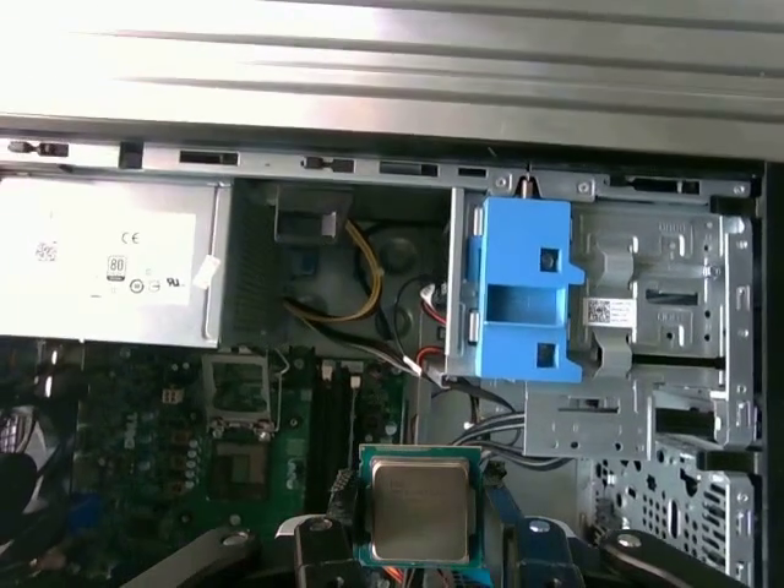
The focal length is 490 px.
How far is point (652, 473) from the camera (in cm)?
29.2
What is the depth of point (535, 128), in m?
0.22
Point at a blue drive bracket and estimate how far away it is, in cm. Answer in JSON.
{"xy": [527, 272], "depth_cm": 21.7}
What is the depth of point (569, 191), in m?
0.22
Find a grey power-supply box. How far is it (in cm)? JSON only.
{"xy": [124, 260], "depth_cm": 22.8}
